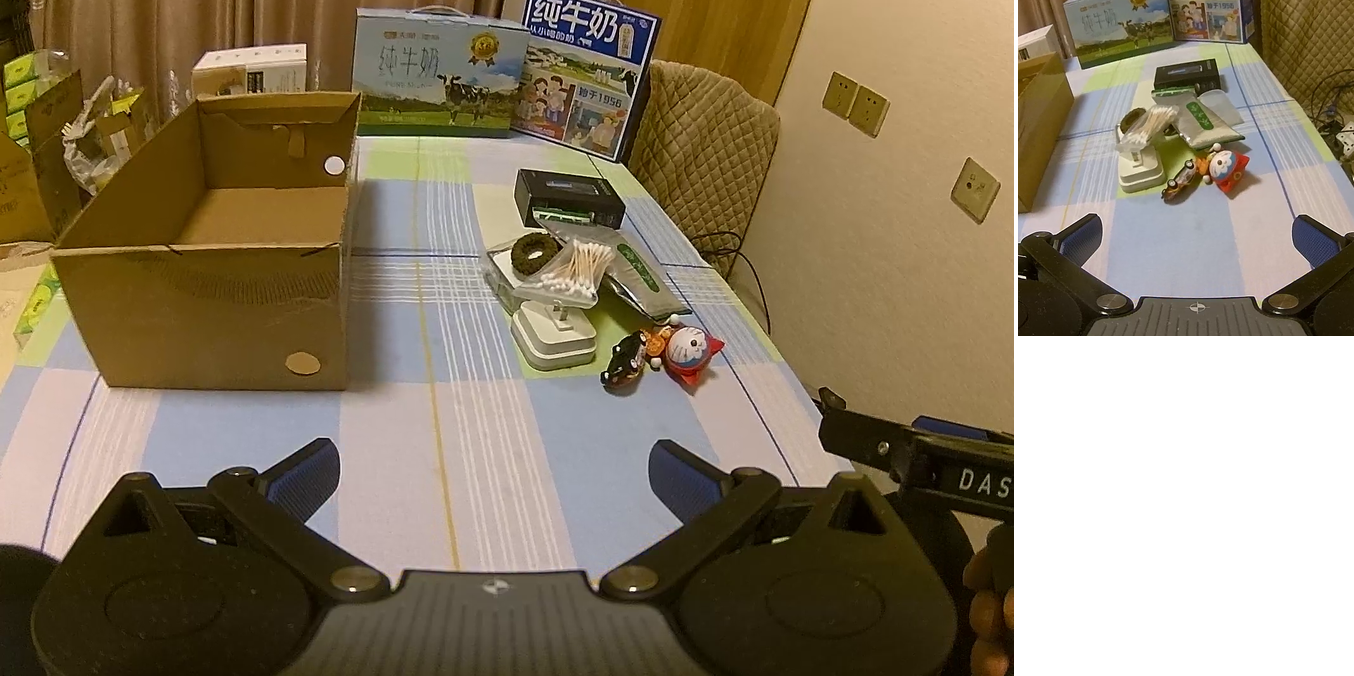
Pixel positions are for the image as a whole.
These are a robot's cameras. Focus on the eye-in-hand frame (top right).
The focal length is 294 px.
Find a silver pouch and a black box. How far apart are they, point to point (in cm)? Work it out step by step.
Silver pouch: pixel (1205, 126), depth ≈ 41.3 cm
Black box: pixel (1188, 73), depth ≈ 55.6 cm
Offset across the image ≈ 11.7 cm
Depth offset = 55.6 - 41.3 = 14.3 cm
Straight-line distance = sqrt(offset across the image^2 + depth offset^2) = sqrt(11.7^2 + 14.3^2) = 18.5 cm
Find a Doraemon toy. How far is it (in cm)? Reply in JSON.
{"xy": [1228, 167], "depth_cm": 35.1}
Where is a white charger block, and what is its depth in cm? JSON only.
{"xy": [1139, 171], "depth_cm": 38.4}
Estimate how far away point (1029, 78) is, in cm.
57.4
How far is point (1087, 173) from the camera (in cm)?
43.8
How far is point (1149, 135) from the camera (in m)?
0.393
